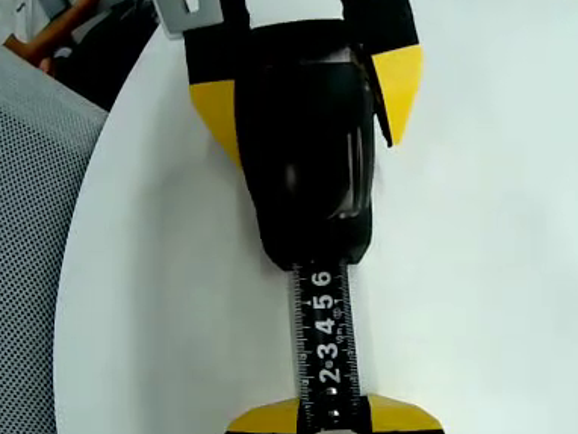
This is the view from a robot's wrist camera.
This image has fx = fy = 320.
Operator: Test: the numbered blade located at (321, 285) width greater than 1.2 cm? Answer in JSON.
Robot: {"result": true}
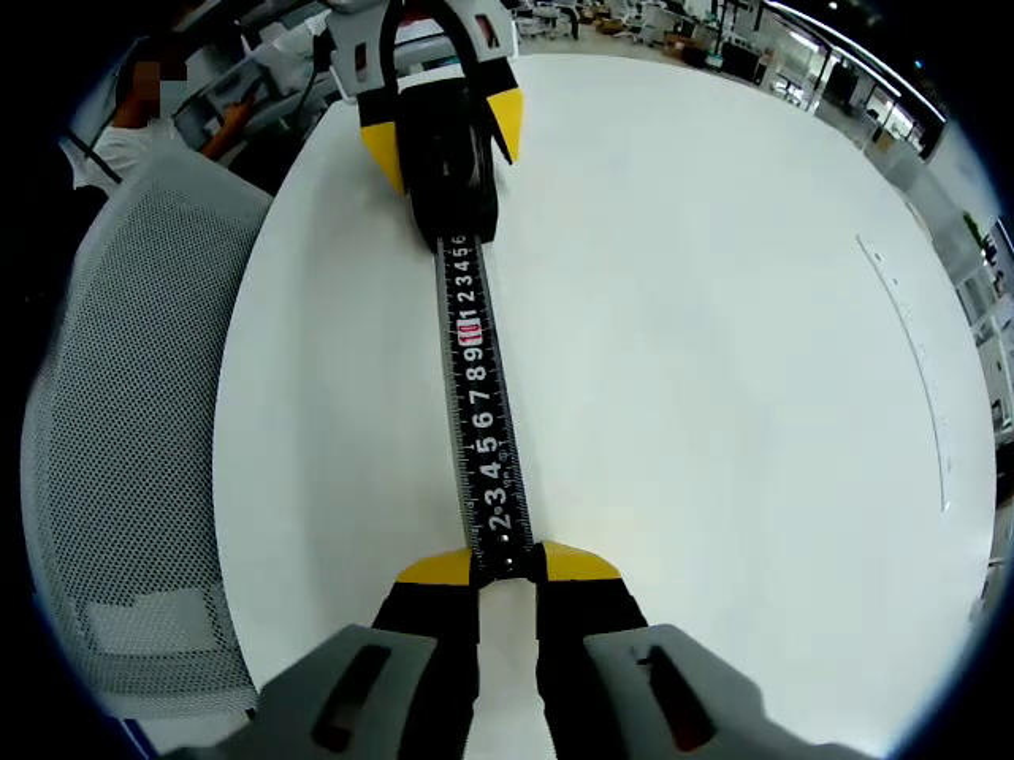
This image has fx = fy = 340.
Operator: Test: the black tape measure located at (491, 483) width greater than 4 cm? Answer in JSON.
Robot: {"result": false}
